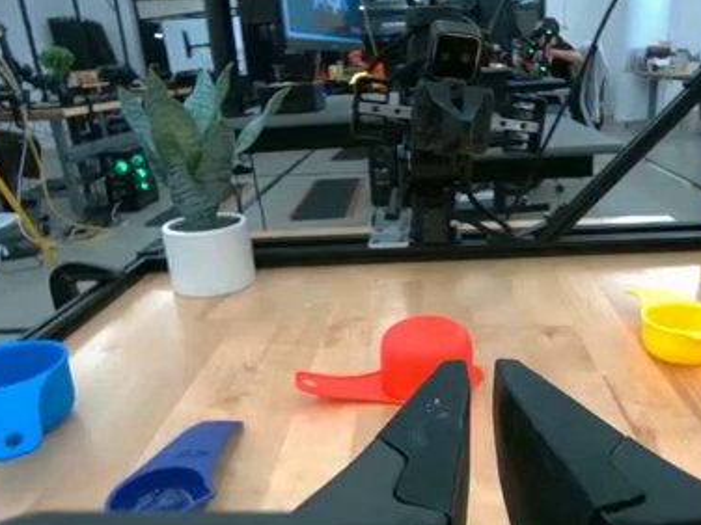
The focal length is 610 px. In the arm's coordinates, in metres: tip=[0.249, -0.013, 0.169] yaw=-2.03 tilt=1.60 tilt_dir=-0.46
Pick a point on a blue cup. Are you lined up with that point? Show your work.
Blue cup: pixel (0, 410)
Going straight down, the gripper lands: below the picture
Offset right in the picture ≈ -0.302 m
Offset up in the picture ≈ 0.257 m
Picture right, in the arm's axes = (cos(yaw), sin(yaw)) = (cos(-2.03), sin(-2.03)) = (-0.443, -0.896)
Picture up, in the arm's axes = (-sin(yaw), cos(yaw)) = (0.896, -0.443)
Move = offset right * picture right + offset up * picture up = -0.302 * (-0.443, -0.896) + 0.257 * (0.896, -0.443) = (0.364, 0.157) m
New position = tip + move = (0.249, -0.013) + (0.364, 0.157) = (0.613, 0.144) m
Length of the move = sqrt(0.364^2 + 0.157^2) = 0.396 m
Lined up (within 0.02 m)? 0.396 >= 0.02, so no
